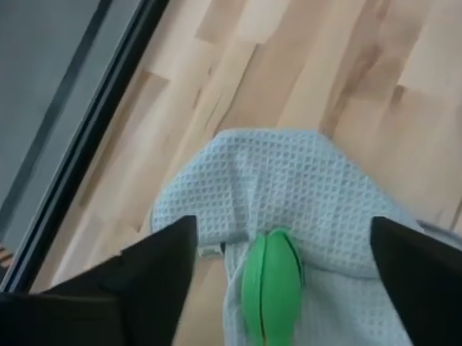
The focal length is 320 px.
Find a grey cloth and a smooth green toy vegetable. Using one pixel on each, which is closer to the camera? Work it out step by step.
Grey cloth: at (269, 179), depth ≈ 28.7 cm
Smooth green toy vegetable: at (271, 288), depth ≈ 24.7 cm
Depths: 24.7 < 28.7
Closer to the camera: smooth green toy vegetable
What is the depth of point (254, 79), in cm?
36.5
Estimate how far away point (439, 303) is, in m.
0.072
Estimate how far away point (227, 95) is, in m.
0.373
